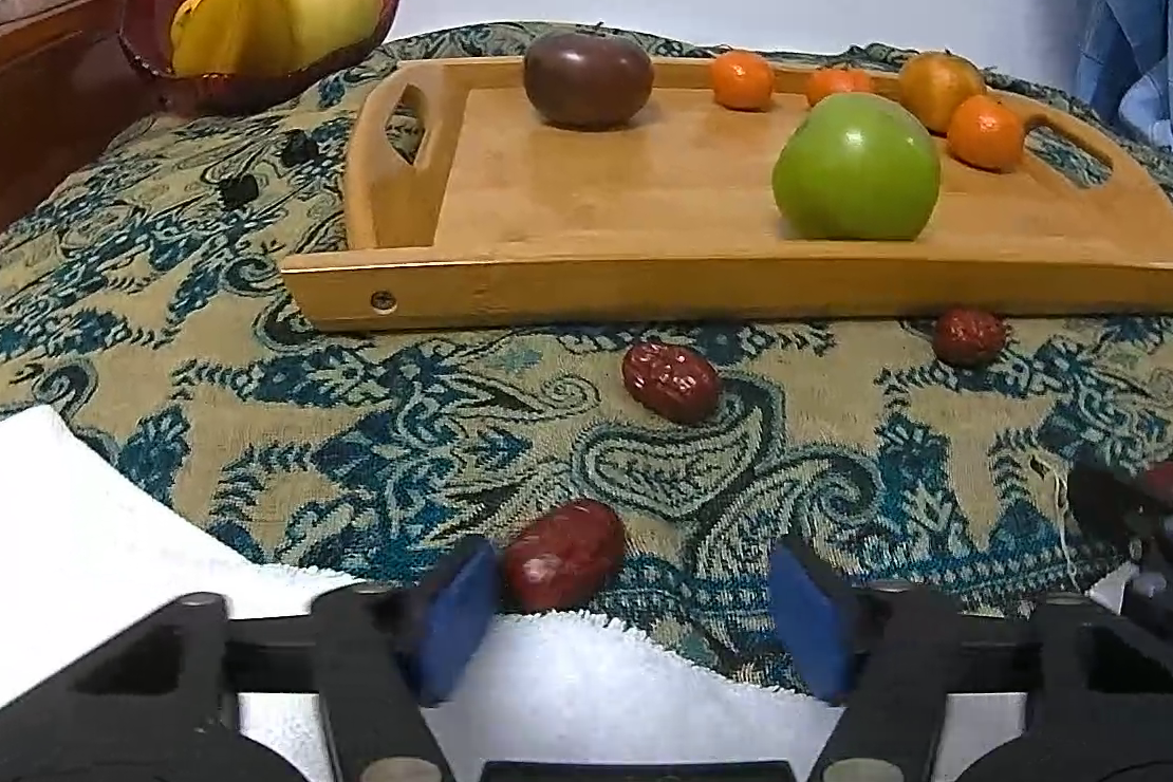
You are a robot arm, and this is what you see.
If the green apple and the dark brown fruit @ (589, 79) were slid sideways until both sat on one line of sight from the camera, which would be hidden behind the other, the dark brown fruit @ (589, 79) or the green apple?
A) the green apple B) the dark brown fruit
B) the dark brown fruit
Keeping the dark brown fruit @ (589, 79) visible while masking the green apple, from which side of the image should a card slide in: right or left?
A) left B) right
B) right
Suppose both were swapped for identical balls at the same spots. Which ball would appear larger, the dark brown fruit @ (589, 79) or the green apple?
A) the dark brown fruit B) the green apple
B) the green apple
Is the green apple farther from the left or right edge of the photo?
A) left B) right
A) left
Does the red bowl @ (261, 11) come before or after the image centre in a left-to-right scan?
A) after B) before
B) before
